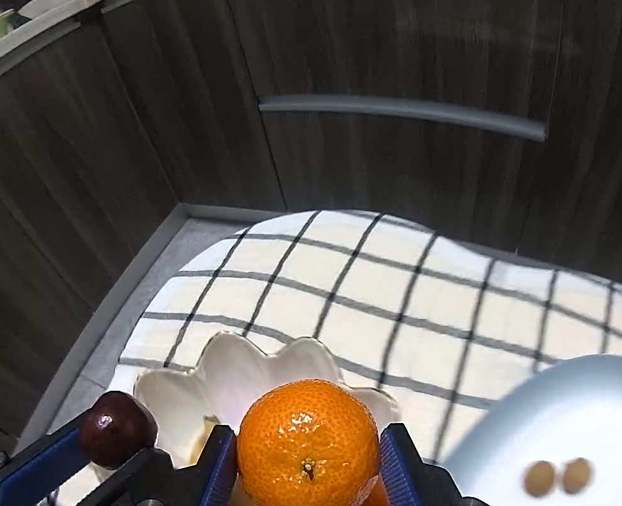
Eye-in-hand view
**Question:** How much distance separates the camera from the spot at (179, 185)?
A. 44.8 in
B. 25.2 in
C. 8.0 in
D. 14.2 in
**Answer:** A. 44.8 in

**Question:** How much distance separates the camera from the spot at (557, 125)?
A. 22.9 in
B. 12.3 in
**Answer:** A. 22.9 in

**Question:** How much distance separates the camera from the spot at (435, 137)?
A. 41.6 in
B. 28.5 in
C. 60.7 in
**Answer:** B. 28.5 in

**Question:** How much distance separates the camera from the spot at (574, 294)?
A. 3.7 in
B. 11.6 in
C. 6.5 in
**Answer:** B. 11.6 in

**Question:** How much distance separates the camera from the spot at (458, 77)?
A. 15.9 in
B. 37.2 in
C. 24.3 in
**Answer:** C. 24.3 in

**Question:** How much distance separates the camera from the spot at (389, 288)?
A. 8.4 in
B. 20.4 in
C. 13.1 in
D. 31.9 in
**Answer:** C. 13.1 in

